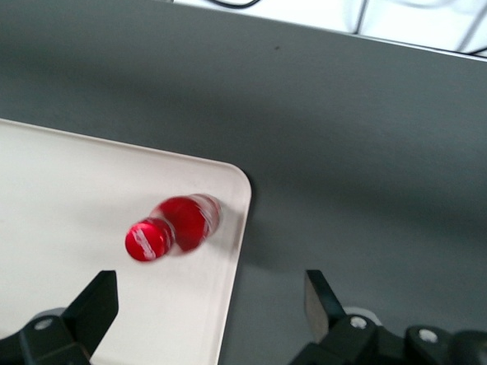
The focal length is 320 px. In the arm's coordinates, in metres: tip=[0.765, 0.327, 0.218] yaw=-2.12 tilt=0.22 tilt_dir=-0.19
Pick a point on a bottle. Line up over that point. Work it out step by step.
Bottle: at (175, 226)
Going straight down, the gripper lands at: (236, 225)
Offset right in the picture ≈ -0.041 m
Offset up in the picture ≈ 0.014 m
Picture right, in the arm's axes = (cos(yaw), sin(yaw)) = (cos(-2.12), sin(-2.12)) = (-0.522, -0.853)
Picture up, in the arm's axes = (-sin(yaw), cos(yaw)) = (0.853, -0.522)
Move = offset right * picture right + offset up * picture up = -0.041 * (-0.522, -0.853) + 0.014 * (0.853, -0.522) = (0.033, 0.028) m
Goal = tip + move = (0.765, 0.327) + (0.033, 0.028) = (0.798, 0.355) m
Length of the move = sqrt(0.033^2 + 0.028^2) = 0.043 m
Lined up already (within 0.02 m)? 0.043 >= 0.02, so no
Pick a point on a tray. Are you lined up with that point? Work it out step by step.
Tray: at (35, 192)
Going straight down, the gripper lands at: (236, 225)
Offset right in the picture ≈ -0.266 m
Offset up in the picture ≈ 0.046 m
Picture right, in the arm's axes = (cos(yaw), sin(yaw)) = (cos(-2.12), sin(-2.12)) = (-0.522, -0.853)
Picture up, in the arm's axes = (-sin(yaw), cos(yaw)) = (0.853, -0.522)
Move = offset right * picture right + offset up * picture up = -0.266 * (-0.522, -0.853) + 0.046 * (0.853, -0.522) = (0.178, 0.203) m
Goal = tip + move = (0.765, 0.327) + (0.178, 0.203) = (0.943, 0.530) m
Length of the move = sqrt(0.178^2 + 0.203^2) = 0.270 m
Lined up (within 0.02 m)? 0.270 >= 0.02, so no
